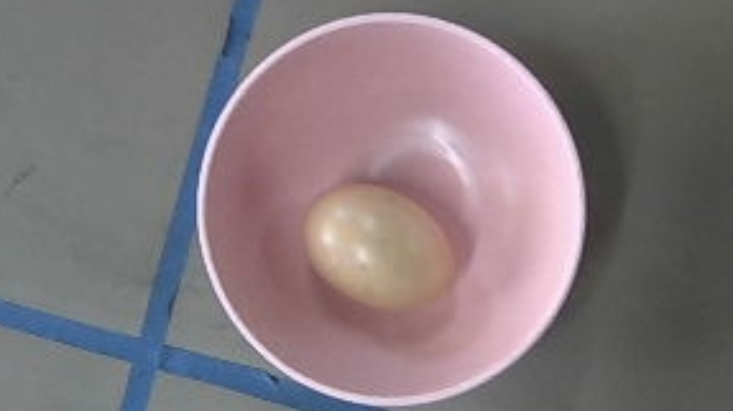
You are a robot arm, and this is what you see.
Edge to edge, the egg spans 5.8cm.
The egg has a depth from the camera of 42.7cm.
